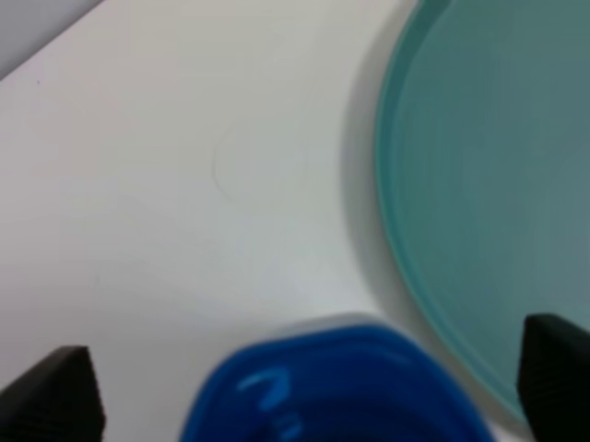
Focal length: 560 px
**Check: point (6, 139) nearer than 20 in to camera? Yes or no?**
yes

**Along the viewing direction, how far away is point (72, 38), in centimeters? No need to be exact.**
19 cm

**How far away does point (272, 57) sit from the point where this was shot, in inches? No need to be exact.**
7 in

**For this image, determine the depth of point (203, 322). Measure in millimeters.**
173 mm

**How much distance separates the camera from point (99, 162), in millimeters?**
184 mm

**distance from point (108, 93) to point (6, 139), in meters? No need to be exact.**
0.04 m

